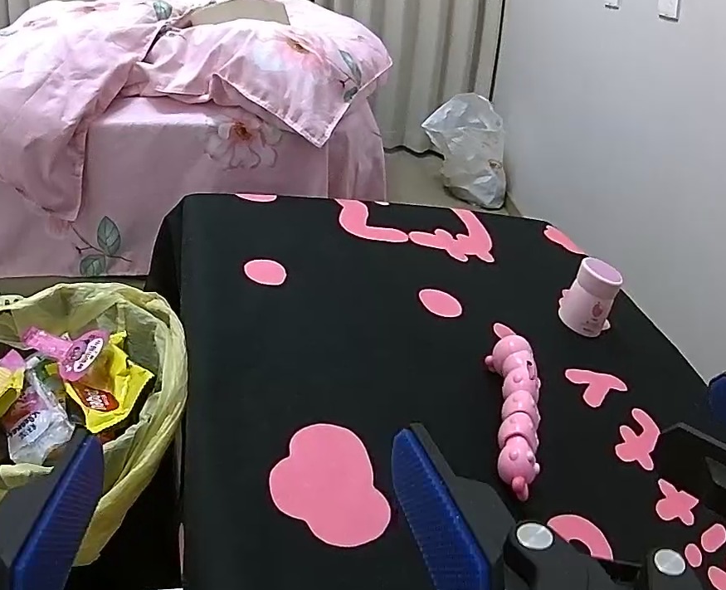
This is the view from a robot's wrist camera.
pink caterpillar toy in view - Yes
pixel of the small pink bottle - (591, 300)
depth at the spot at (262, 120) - 65.1 cm
